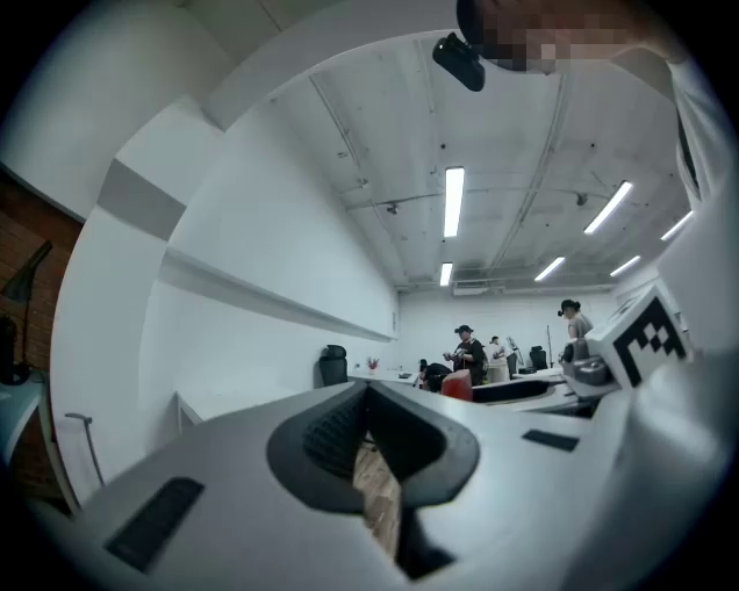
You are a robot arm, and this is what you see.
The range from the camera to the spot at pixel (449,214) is 2.08 m.
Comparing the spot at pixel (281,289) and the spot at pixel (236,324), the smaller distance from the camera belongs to the spot at pixel (236,324).
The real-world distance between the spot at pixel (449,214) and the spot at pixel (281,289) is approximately 2.17 m.
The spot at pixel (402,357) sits 5.06 m from the camera.
